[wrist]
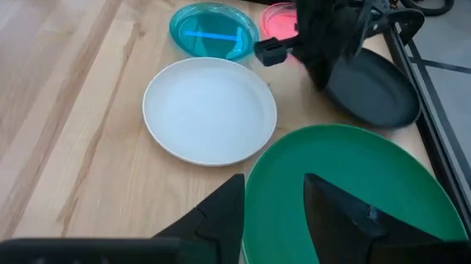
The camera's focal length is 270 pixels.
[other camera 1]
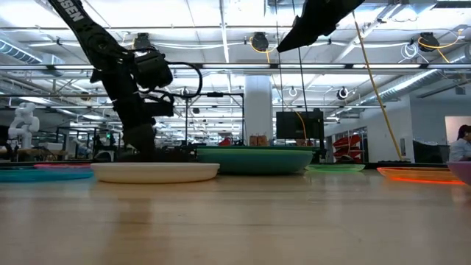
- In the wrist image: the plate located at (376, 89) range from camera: 0.462 m.
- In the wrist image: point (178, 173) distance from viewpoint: 0.329 m.
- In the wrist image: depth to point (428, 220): 0.303 m.
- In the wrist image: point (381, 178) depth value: 0.337 m.
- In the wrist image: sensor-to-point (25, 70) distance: 0.378 m.
